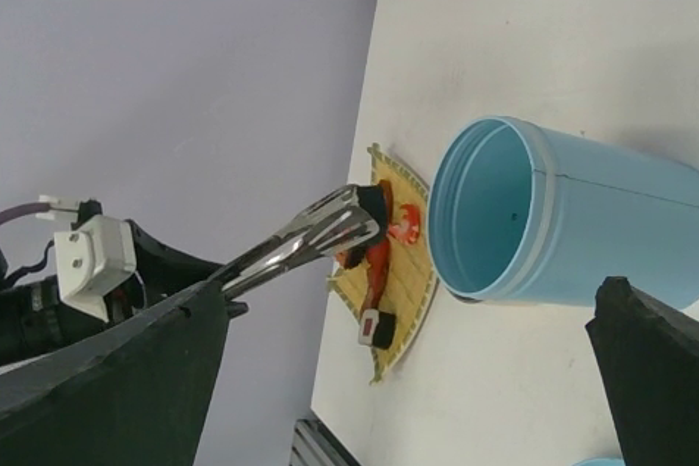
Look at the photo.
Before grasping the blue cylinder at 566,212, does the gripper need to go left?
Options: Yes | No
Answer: No
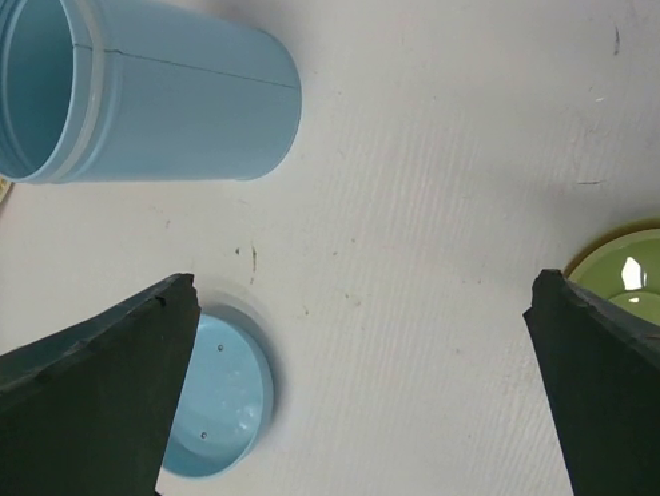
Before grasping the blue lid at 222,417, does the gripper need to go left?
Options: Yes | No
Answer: Yes
